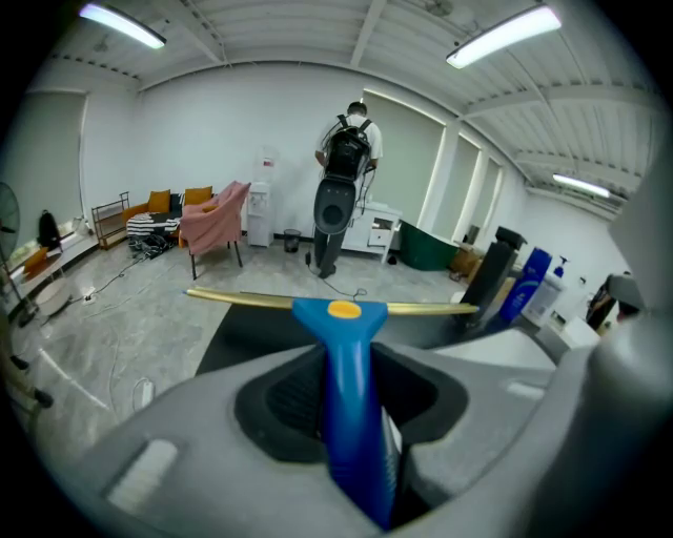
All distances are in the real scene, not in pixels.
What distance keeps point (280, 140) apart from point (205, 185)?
1.305 meters

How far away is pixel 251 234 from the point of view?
6.336ft

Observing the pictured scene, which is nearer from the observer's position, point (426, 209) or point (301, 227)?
point (301, 227)

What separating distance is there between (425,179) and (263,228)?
2.733m

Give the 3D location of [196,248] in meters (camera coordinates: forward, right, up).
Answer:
(1.158, -1.378, 0.167)

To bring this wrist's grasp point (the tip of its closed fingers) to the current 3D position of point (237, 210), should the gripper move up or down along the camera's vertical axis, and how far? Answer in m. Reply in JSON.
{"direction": "up", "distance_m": 0.596}

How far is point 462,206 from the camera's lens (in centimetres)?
271.4

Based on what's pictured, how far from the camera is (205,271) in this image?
1313 mm

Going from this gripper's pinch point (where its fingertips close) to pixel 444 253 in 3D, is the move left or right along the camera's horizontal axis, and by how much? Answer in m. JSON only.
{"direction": "right", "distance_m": 1.597}

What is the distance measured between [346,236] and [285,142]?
1.565 meters

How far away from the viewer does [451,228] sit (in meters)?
2.916

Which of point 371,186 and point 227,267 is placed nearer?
point 227,267

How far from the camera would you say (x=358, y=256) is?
2.351m

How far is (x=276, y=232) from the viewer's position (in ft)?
7.552

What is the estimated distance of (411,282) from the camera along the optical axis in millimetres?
1986

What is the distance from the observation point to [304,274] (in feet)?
5.470

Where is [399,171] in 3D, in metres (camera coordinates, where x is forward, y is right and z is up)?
(2.279, 0.889, 1.538)

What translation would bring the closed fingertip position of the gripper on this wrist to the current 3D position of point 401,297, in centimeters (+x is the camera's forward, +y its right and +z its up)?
(152.3, 60.4, -28.6)

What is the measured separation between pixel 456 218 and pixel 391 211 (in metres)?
1.926

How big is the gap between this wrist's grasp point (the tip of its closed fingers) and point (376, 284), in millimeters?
1722

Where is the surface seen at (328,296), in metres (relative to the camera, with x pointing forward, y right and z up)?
(1.430, -0.142, -0.280)

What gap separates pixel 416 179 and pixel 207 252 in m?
3.315

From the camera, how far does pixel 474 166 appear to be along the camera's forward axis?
233.0 centimetres

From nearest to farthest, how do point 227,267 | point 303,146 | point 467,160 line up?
point 227,267
point 303,146
point 467,160

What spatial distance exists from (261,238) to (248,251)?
0.833 ft

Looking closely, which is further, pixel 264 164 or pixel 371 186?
pixel 371 186

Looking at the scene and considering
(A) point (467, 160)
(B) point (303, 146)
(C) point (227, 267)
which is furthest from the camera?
(A) point (467, 160)
